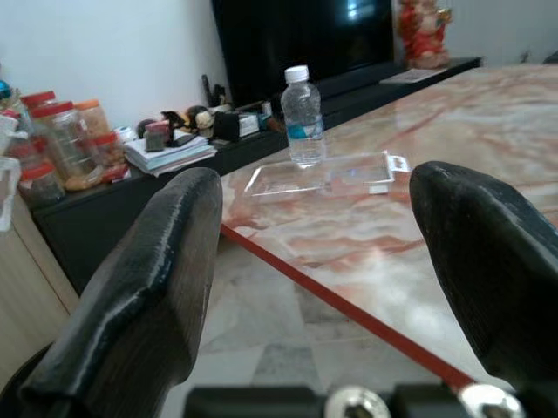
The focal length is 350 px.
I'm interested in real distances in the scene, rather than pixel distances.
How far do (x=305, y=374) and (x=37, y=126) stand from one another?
1.06 metres

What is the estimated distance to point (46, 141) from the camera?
40.41 inches

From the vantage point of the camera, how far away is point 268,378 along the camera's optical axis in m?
1.02

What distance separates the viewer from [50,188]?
1.00 metres

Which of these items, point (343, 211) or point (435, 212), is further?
point (343, 211)

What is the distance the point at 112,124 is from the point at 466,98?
1250 millimetres

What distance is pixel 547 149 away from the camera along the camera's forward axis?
0.42 meters

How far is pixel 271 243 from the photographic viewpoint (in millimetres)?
355

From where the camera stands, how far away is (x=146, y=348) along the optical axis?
0.204 ft

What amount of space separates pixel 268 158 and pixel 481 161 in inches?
12.30

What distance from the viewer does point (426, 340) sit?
218 millimetres

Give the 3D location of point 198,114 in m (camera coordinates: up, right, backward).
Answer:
(0.375, -0.325, -1.452)

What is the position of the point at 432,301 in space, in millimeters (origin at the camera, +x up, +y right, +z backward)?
(-69, 110, -245)

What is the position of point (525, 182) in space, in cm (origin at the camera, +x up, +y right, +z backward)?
(2.3, 26.0, -35.9)

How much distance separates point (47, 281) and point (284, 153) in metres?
0.73

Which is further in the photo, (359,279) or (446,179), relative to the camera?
(359,279)

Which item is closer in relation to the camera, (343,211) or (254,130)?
(343,211)

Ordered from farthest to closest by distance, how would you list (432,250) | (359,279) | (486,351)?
1. (359,279)
2. (432,250)
3. (486,351)

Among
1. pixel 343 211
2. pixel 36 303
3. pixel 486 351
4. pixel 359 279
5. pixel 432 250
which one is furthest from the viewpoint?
pixel 36 303

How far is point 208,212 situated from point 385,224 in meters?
0.29

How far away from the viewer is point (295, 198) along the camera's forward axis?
0.43 meters

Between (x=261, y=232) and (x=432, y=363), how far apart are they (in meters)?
0.21

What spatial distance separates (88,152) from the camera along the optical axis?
43.18 inches
